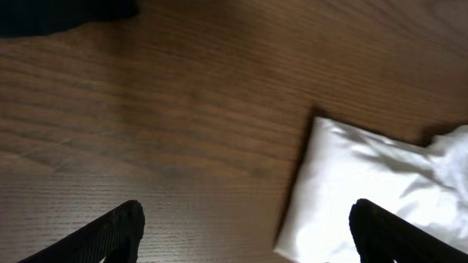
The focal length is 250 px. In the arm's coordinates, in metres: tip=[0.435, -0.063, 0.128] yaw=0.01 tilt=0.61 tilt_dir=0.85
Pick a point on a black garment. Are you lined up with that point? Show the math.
Black garment: at (43, 10)
Spot straight below the gripper: (182, 160)
Offset right in the picture ≈ -0.093 m
Offset up in the picture ≈ 0.106 m
Picture right, in the arm's axes = (cos(yaw), sin(yaw)) = (cos(0.01), sin(0.01)) = (1.000, 0.010)
Picture up, in the arm's axes = (-sin(yaw), cos(yaw)) = (-0.010, 1.000)
Move = offset right × picture right + offset up × picture up = -0.093 × (1.000, 0.010) + 0.106 × (-0.010, 1.000) = (-0.094, 0.105) m
Target = tip + move = (0.435, -0.063) + (-0.094, 0.105) = (0.341, 0.042) m
Distance to move = √((-0.094)² + 0.105²) = 0.141 m
Lined up (within 0.02 m)? 0.141 ≥ 0.02, so no
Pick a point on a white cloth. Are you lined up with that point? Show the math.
White cloth: at (416, 187)
Spot straight below the gripper: (182, 160)
Offset right in the picture ≈ 0.284 m
Offset up in the picture ≈ -0.047 m
Picture right, in the arm's axes = (cos(yaw), sin(yaw)) = (cos(0.01), sin(0.01)) = (1.000, 0.010)
Picture up, in the arm's axes = (-sin(yaw), cos(yaw)) = (-0.010, 1.000)
Move = offset right × picture right + offset up × picture up = 0.284 × (1.000, 0.010) + (-0.047) × (-0.010, 1.000) = (0.284, -0.044) m
Target = tip + move = (0.435, -0.063) + (0.284, -0.044) = (0.719, -0.107) m
Distance to move = √(0.284² + (-0.044)²) = 0.287 m
Lined up (within 0.02 m)? 0.287 ≥ 0.02, so no
